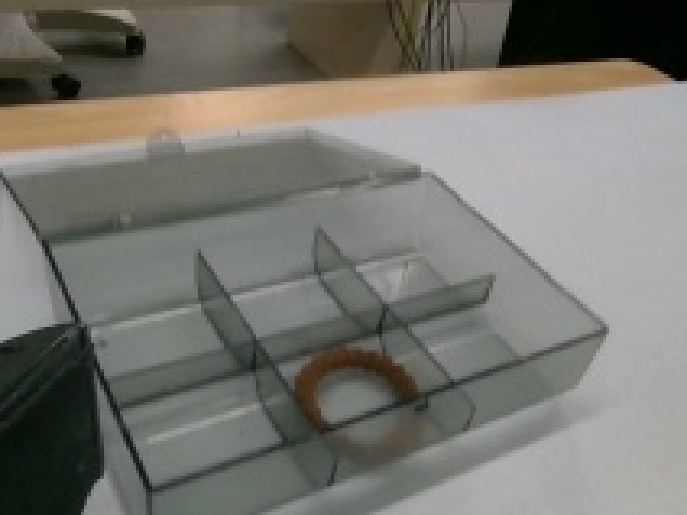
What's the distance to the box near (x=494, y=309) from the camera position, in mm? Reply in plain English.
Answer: Roughly 322 mm.
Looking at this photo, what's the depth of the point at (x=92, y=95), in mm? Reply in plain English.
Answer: Estimated at 1779 mm.
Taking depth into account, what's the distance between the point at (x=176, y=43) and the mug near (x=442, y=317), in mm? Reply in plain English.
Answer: This photo doesn't show any mug.
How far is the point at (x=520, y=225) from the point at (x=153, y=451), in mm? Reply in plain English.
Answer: Close to 252 mm.
